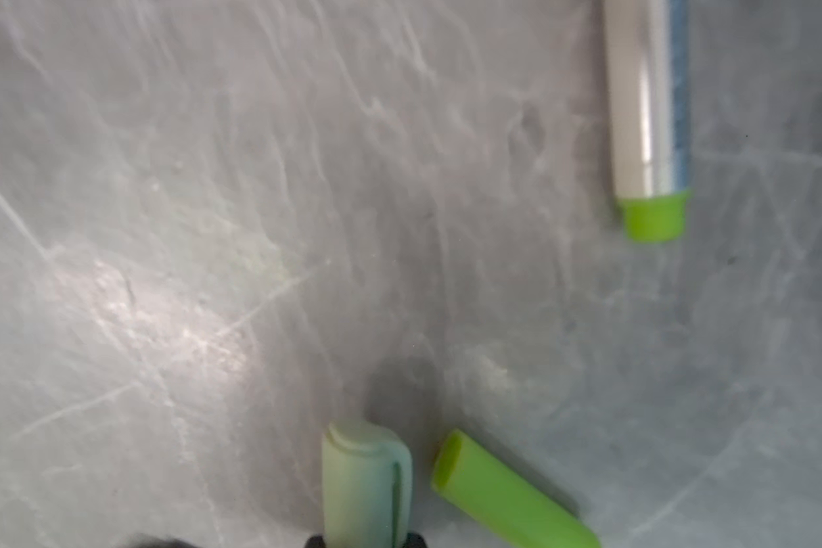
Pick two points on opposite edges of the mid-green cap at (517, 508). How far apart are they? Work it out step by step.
True size ≈ 1.2 cm
Opposite edges: (498, 535), (533, 488)
Size in pixels = √((533 - 498)² + (535 - 488)²) = 59 px
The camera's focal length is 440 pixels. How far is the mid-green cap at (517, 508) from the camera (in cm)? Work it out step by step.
Distance = focal length × true size / size in pixels = 440 × 1.2 / 59 = 8.9 cm
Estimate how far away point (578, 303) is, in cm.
8.8
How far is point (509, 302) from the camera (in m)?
0.087
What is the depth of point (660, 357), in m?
0.091
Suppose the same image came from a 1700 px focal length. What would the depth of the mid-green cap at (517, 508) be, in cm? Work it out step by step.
Distance = focal length × true size / size in pixels = 1700 × 1.2 / 59 = 34.6 cm
